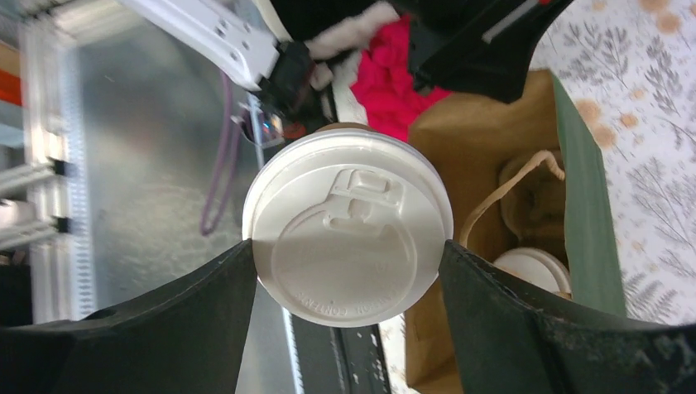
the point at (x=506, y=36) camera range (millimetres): 176
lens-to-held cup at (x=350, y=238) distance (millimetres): 140
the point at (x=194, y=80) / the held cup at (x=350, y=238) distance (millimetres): 592
